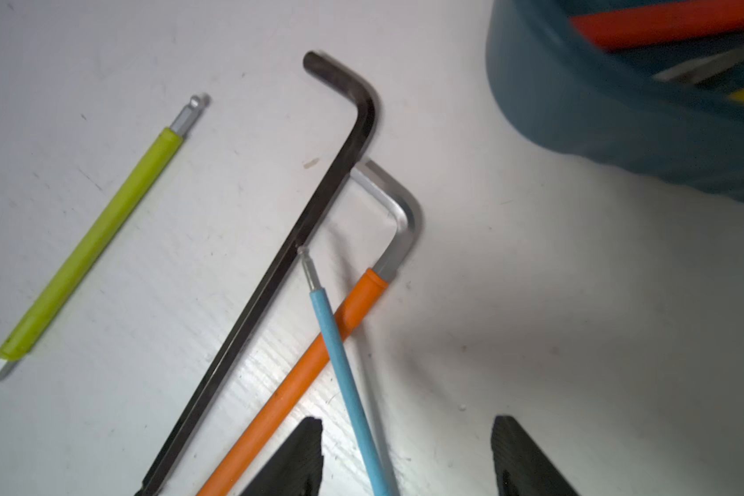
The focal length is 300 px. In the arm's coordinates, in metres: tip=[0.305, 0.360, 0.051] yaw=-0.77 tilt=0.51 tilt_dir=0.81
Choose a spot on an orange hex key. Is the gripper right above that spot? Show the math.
Orange hex key: at (373, 179)
Going straight down, the gripper lands at: (406, 386)
Error right in the picture ≈ -0.016 m
Error up in the picture ≈ 0.087 m
Picture right, in the arm's axes = (cos(yaw), sin(yaw)) = (cos(-0.77), sin(-0.77)) = (0.718, -0.696)
Picture up, in the arm's axes = (-sin(yaw), cos(yaw)) = (0.696, 0.718)
Move = error right * picture right + error up * picture up = -0.016 * (0.718, -0.696) + 0.087 * (0.696, 0.718) = (0.049, 0.074) m
New position = tip + move = (0.305, 0.360) + (0.049, 0.074) = (0.354, 0.434) m
Distance to move = sqrt(0.049^2 + 0.074^2) = 0.089 m
Lined up (within 0.02 m)? 0.089 >= 0.02, so no
